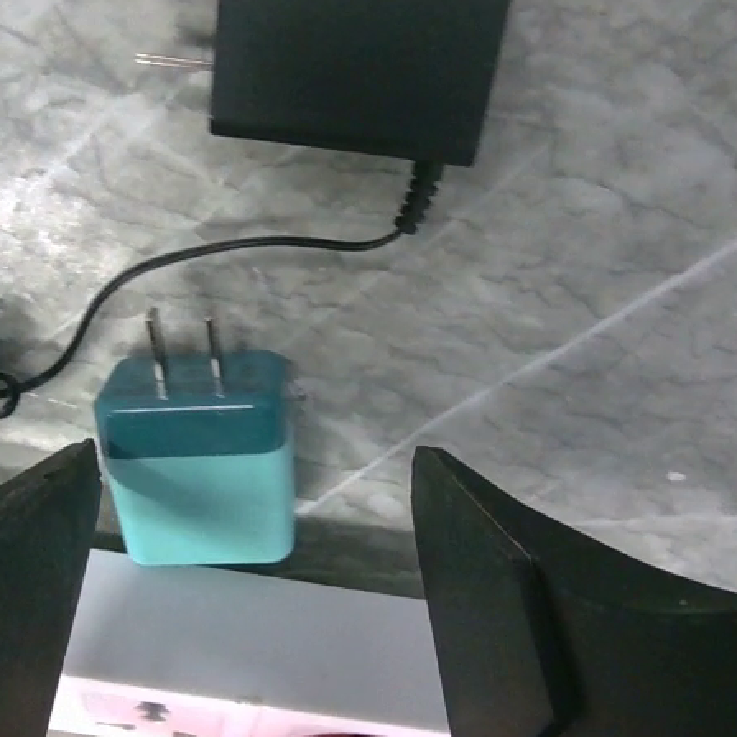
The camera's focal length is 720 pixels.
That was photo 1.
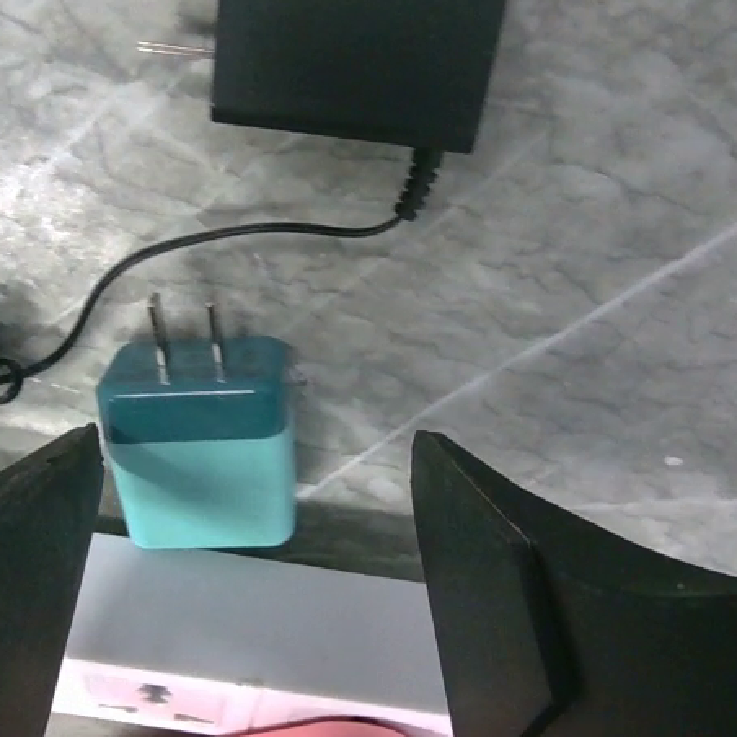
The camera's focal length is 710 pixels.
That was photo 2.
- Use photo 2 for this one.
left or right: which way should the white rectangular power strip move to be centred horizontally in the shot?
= right
